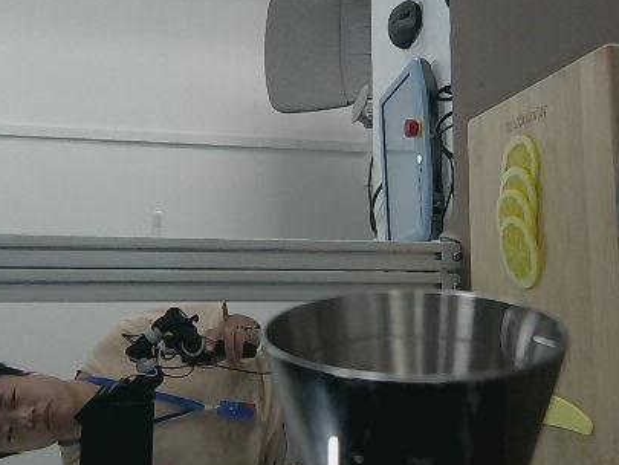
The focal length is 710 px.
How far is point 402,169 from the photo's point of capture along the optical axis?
1193 mm

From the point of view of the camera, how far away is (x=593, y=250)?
1.566 feet

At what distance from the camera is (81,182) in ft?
8.516

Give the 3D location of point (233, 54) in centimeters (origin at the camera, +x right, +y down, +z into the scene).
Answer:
(-29.7, -69.2, 275.0)

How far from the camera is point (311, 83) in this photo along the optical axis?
7.505ft

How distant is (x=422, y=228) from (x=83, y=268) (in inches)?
22.18

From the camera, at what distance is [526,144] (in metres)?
0.565

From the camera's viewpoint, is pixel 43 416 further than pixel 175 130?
No

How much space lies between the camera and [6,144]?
2561 millimetres

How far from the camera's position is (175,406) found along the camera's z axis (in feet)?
5.827

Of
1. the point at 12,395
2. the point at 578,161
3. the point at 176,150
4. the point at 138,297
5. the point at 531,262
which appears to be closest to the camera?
the point at 578,161

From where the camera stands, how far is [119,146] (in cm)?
263.5

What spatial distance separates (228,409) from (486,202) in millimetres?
1281

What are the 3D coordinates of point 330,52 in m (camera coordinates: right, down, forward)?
(0.070, -0.593, 2.318)

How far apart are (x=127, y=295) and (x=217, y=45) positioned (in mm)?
2216

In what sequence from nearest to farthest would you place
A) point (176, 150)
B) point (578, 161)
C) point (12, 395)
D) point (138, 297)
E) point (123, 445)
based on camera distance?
point (578, 161) → point (138, 297) → point (123, 445) → point (12, 395) → point (176, 150)

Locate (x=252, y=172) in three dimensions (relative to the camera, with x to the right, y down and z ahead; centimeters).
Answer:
(-21.5, -23.1, 271.7)

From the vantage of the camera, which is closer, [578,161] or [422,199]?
[578,161]

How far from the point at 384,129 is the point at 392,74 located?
0.416 ft

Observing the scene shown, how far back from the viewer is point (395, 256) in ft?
2.380

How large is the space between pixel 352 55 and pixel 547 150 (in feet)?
6.043

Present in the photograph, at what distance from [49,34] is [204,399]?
157.6cm

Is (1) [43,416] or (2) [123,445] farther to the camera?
(1) [43,416]
